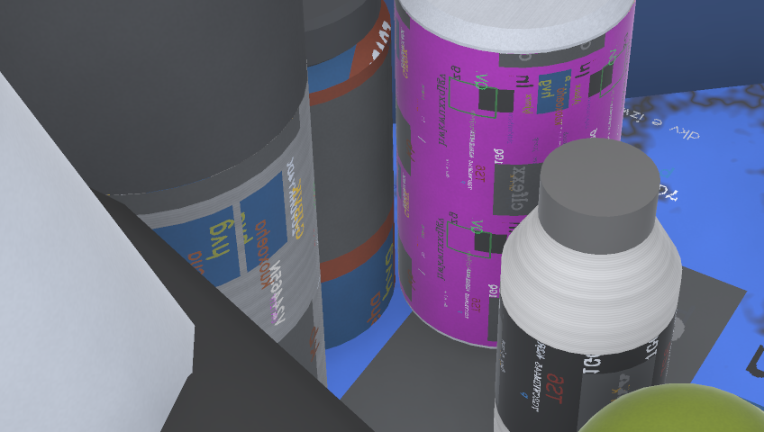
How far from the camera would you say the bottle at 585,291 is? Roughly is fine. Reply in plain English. I'd estimate 16 inches.
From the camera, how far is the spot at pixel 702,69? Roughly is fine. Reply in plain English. It's about 23 inches away.
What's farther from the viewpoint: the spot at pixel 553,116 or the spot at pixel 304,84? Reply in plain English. Farther: the spot at pixel 553,116
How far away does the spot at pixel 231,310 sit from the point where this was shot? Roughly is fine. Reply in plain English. Its depth is about 11 inches.
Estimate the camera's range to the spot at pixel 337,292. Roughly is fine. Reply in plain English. That's 18 inches.
